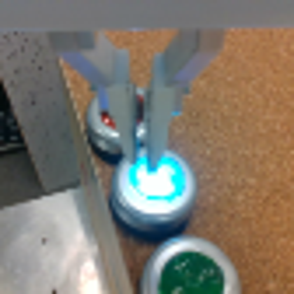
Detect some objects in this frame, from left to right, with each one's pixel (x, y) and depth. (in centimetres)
gray metal frame: [29, 64], 119.0 cm
glowing blue button: [166, 180], 27.7 cm
green round button: [183, 274], 24.1 cm

